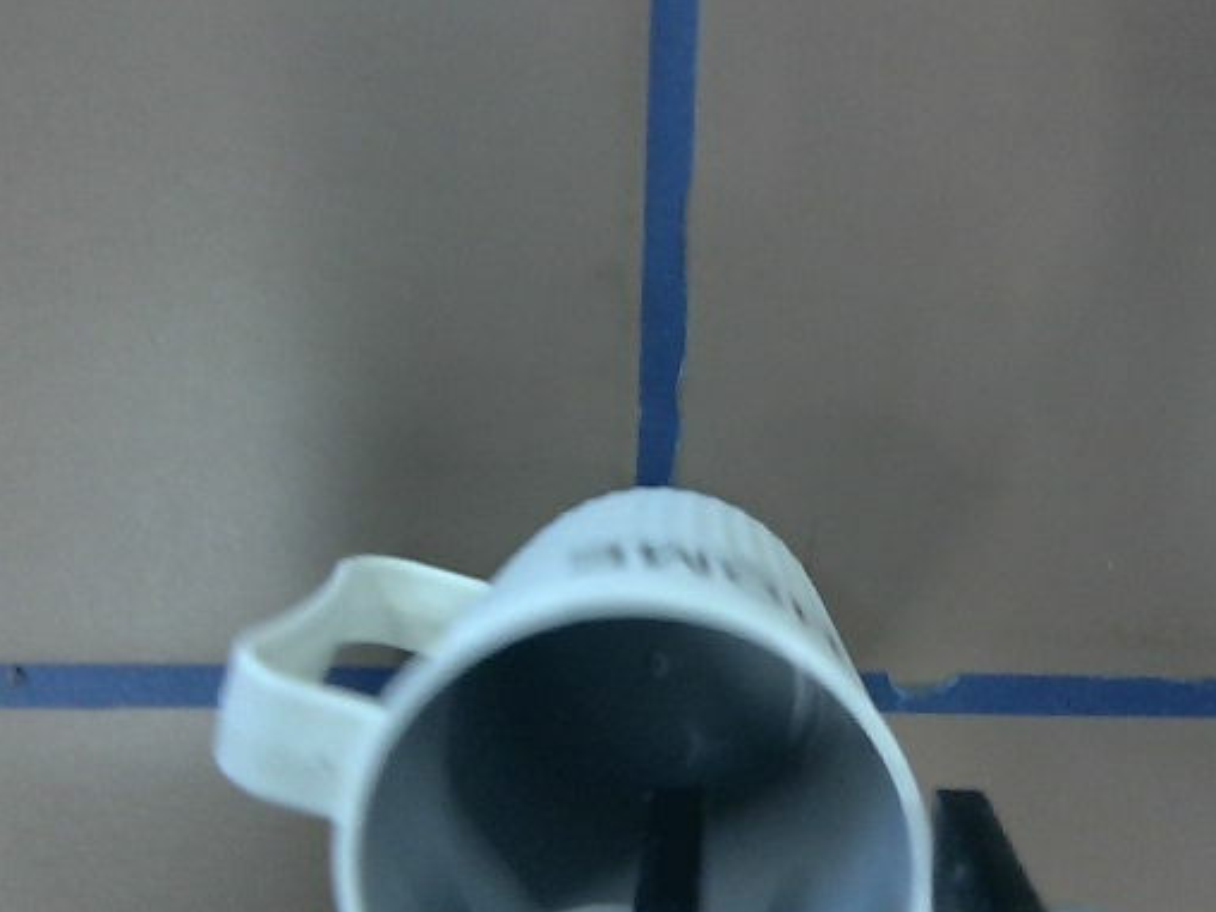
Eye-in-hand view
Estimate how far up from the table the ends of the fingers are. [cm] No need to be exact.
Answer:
10
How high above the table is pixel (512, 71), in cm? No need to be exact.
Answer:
0
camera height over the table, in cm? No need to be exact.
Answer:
25
